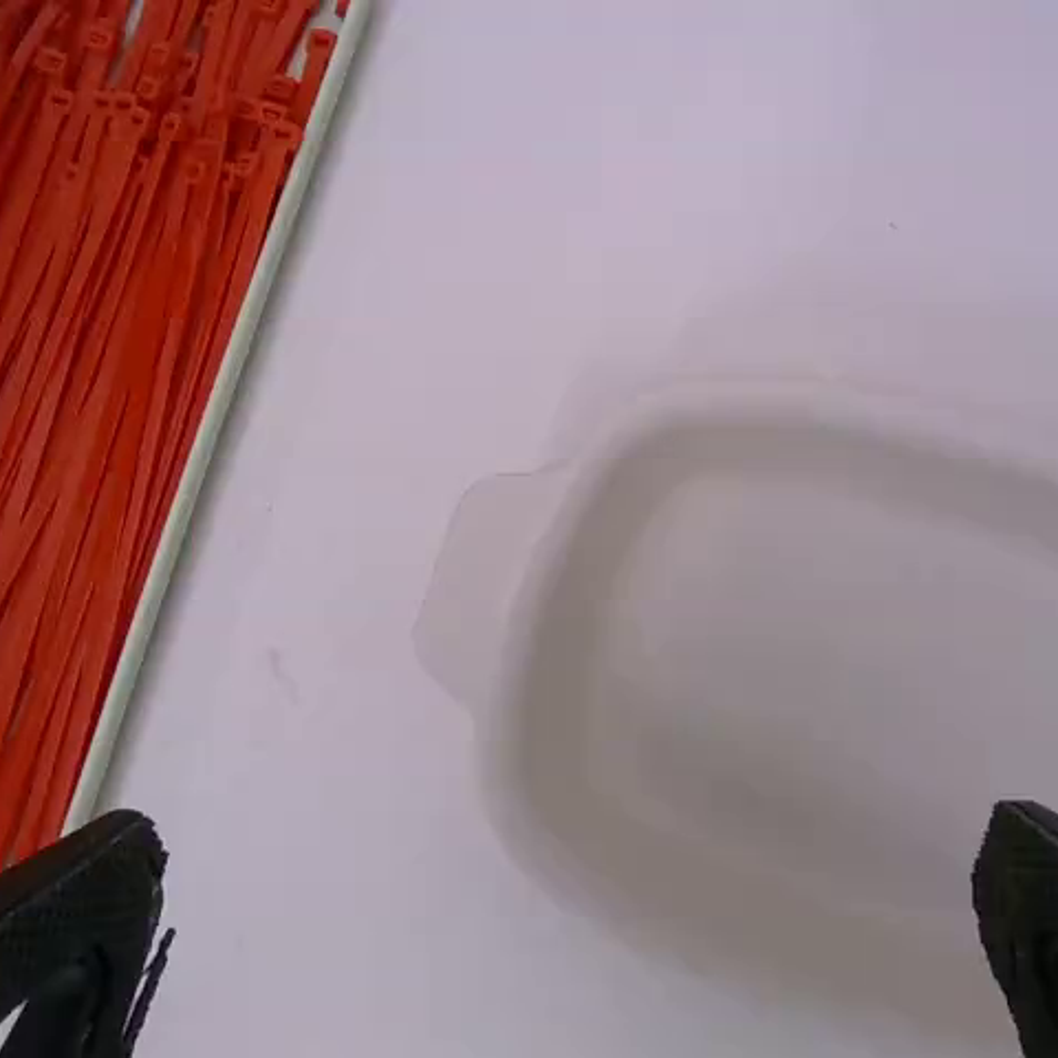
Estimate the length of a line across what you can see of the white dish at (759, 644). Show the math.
Real size ~ 15.8 cm
Edge pixels: (772, 992), (955, 412)
Apparent size = sqrt((955 - 772)**2 + (992 - 412)**2) = 608 px
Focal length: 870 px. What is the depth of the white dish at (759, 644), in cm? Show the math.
Distance from the camera = focal length * real size / apparent size = 870 * 15.8 / 608 = 22.6 cm
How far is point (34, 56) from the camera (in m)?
0.299
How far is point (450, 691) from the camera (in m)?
0.218
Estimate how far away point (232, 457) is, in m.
0.281
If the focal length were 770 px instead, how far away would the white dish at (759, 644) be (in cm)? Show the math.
Distance from the camera = focal length * real size / apparent size = 770 * 15.8 / 608 = 20.0 cm
